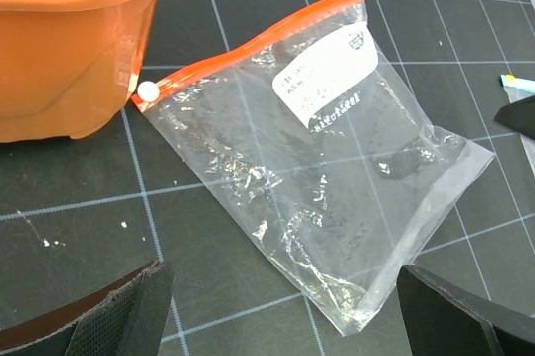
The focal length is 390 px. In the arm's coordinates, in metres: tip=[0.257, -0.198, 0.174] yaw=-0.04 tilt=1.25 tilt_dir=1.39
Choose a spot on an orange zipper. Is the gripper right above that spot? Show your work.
Orange zipper: pixel (339, 1)
Where the gripper would land: (198, 318)
Gap right in the picture ≈ 0.103 m
Gap up in the picture ≈ 0.306 m
Picture right, in the arm's axes = (cos(yaw), sin(yaw)) = (cos(-0.04), sin(-0.04)) = (0.999, -0.040)
Picture up, in the arm's axes = (-sin(yaw), cos(yaw)) = (0.040, 0.999)
Move = gap right · picture right + gap up · picture up = 0.103 · (0.999, -0.040) + 0.306 · (0.040, 0.999) = (0.115, 0.302) m
New position = tip + move = (0.257, -0.198) + (0.115, 0.302) = (0.372, 0.104) m
Length of the move = √(0.115² + 0.302²) = 0.323 m
Lined up (within 0.02 m)? 0.323 ≥ 0.02, so no
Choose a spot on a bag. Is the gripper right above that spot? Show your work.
Bag: pixel (299, 127)
Where the gripper would land: (198, 318)
Gap right in the picture ≈ 0.079 m
Gap up in the picture ≈ 0.180 m
Picture right, in the arm's axes = (cos(yaw), sin(yaw)) = (cos(-0.04), sin(-0.04)) = (0.999, -0.040)
Picture up, in the arm's axes = (-sin(yaw), cos(yaw)) = (0.040, 0.999)
Move = gap right · picture right + gap up · picture up = 0.079 · (0.999, -0.040) + 0.180 · (0.040, 0.999) = (0.086, 0.177) m
New position = tip + move = (0.257, -0.198) + (0.086, 0.177) = (0.343, -0.021) m
Length of the move = √(0.086² + 0.177²) = 0.197 m
Lined up (within 0.02 m)? 0.197 ≥ 0.02, so no
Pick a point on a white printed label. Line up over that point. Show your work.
White printed label: pixel (344, 56)
Where the gripper would land: (198, 318)
Gap right in the picture ≈ 0.114 m
Gap up in the picture ≈ 0.254 m
Picture right, in the arm's axes = (cos(yaw), sin(yaw)) = (cos(-0.04), sin(-0.04)) = (0.999, -0.040)
Picture up, in the arm's axes = (-sin(yaw), cos(yaw)) = (0.040, 0.999)
Move = gap right · picture right + gap up · picture up = 0.114 · (0.999, -0.040) + 0.254 · (0.040, 0.999) = (0.124, 0.249) m
New position = tip + move = (0.257, -0.198) + (0.124, 0.249) = (0.381, 0.051) m
Length of the move = √(0.124² + 0.249²) = 0.278 m
Lined up to begin with (within 0.02 m)? 0.278 ≥ 0.02, so no
